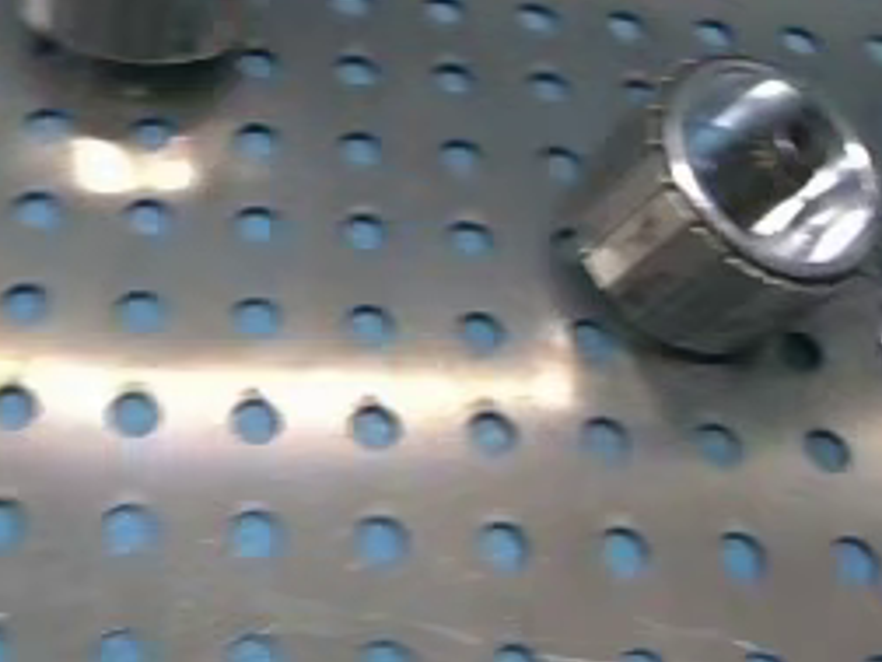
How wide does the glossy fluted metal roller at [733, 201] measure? About 5 cm
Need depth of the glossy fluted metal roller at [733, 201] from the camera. About 22 cm
